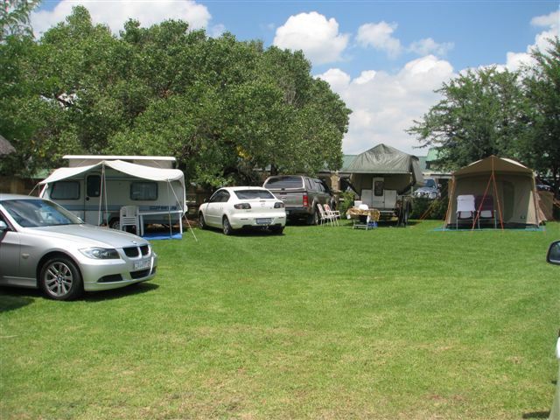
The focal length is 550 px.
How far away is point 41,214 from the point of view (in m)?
8.37

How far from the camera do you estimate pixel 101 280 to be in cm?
746

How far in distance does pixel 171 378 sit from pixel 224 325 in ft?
5.50

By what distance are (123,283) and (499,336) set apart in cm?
496

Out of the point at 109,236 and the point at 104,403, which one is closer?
the point at 104,403

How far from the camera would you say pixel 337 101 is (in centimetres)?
4191

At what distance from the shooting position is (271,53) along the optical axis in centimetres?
3675

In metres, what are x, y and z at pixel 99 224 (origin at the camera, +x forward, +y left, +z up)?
(16.22, 5.37, -0.43)

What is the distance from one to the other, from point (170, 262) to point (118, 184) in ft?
21.3

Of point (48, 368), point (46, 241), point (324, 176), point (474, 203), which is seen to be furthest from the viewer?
point (324, 176)

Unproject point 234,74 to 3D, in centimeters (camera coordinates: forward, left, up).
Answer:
(2209, 182, 547)

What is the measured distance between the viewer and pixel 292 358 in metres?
5.03

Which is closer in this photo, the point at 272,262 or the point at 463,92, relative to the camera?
the point at 272,262

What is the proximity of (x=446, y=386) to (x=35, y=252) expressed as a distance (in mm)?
5714

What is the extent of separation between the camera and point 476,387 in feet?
14.2

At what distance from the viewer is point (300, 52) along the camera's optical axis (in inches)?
1452

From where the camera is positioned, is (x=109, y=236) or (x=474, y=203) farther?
(x=474, y=203)

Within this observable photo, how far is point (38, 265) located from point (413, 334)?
5.09 meters

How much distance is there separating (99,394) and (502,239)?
13340 mm

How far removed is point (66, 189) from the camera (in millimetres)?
16359

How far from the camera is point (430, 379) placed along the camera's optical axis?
4504 mm

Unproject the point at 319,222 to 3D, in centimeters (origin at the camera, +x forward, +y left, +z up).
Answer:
(2069, -151, -48)

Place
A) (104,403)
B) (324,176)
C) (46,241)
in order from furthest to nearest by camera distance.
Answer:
(324,176) → (46,241) → (104,403)
